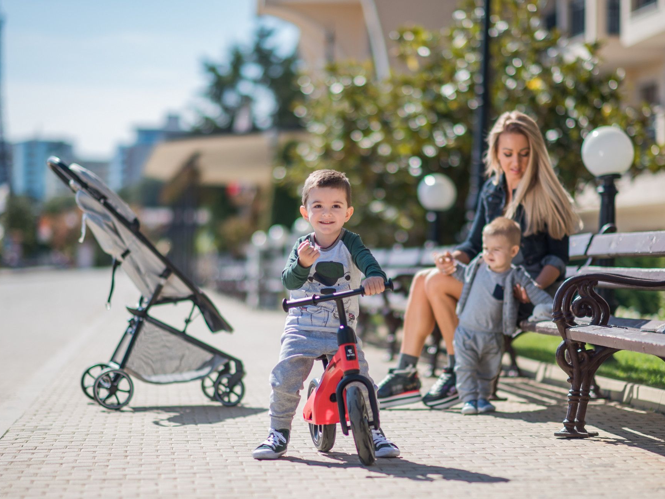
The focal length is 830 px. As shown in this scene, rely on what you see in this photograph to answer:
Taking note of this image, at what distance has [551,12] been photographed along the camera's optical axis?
23878 mm

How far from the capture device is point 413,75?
15188mm

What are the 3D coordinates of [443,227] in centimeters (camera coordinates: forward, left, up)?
(1548, -206, 41)

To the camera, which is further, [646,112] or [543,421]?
[646,112]

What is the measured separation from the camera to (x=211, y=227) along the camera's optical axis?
64241 millimetres

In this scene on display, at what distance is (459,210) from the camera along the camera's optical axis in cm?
1526

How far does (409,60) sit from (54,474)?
10920 millimetres

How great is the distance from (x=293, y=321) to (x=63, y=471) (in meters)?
1.25

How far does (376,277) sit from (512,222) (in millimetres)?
1810

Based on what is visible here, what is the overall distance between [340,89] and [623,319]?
33.9ft

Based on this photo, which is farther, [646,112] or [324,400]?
[646,112]

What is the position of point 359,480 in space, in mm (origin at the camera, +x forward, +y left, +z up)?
(3512, -115, -979)

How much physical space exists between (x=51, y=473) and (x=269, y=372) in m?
4.08

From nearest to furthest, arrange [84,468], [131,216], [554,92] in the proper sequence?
[84,468], [131,216], [554,92]

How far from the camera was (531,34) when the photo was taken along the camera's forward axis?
13009mm

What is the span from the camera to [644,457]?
154 inches

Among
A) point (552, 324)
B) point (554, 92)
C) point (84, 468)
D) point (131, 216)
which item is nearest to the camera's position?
point (84, 468)

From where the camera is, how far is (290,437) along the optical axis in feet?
14.8

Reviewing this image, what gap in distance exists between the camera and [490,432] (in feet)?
15.2

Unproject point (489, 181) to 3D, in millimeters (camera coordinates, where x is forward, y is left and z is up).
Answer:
(5935, -1119, 487)

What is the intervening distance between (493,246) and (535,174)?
0.72 metres

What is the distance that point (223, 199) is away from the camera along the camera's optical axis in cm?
6323

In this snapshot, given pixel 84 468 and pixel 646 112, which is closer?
pixel 84 468
